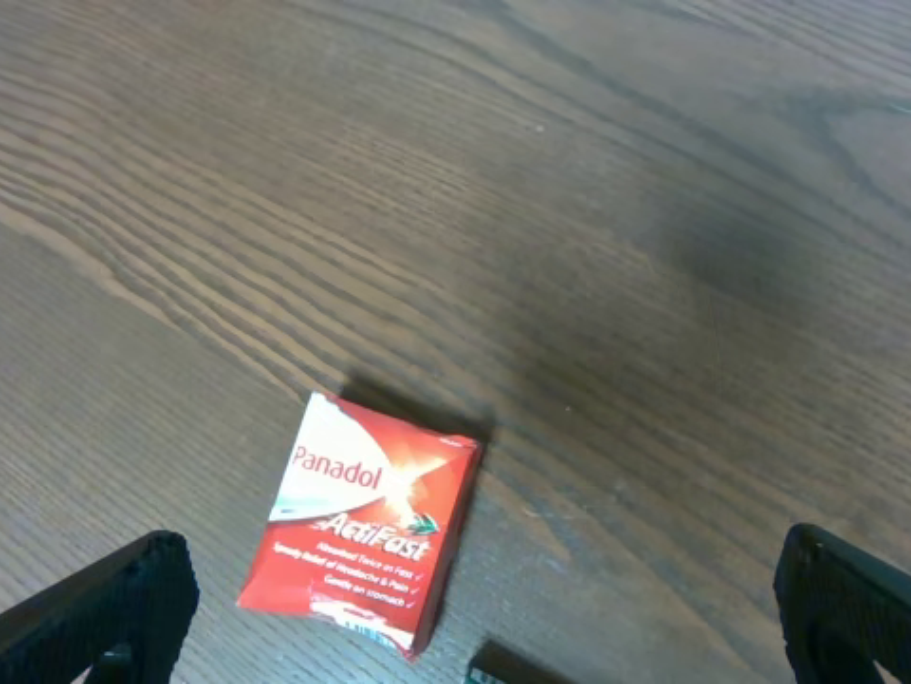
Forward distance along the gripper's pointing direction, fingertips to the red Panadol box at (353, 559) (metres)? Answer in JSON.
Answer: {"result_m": 0.097}
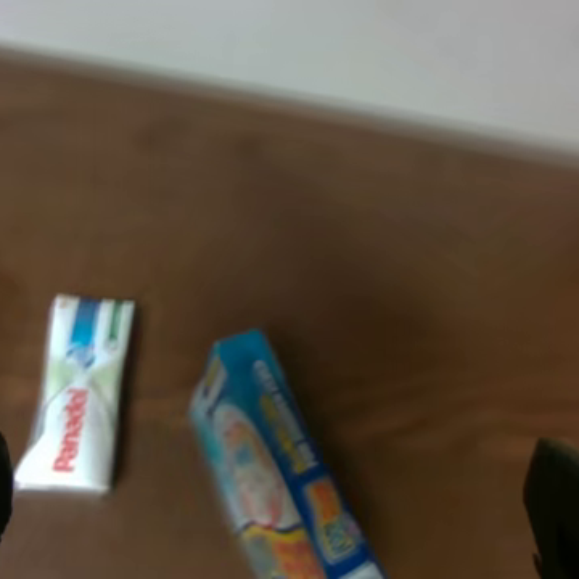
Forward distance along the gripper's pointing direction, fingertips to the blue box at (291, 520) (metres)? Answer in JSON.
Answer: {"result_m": 0.104}
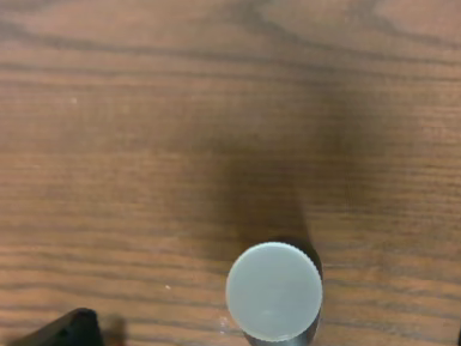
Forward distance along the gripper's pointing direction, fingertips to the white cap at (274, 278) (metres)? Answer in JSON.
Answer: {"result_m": 0.023}
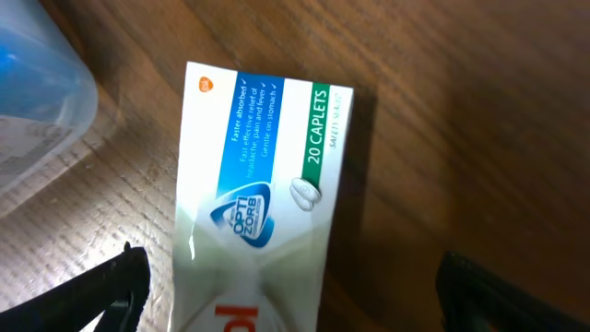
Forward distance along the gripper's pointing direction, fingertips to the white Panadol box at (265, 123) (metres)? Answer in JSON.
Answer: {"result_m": 0.010}
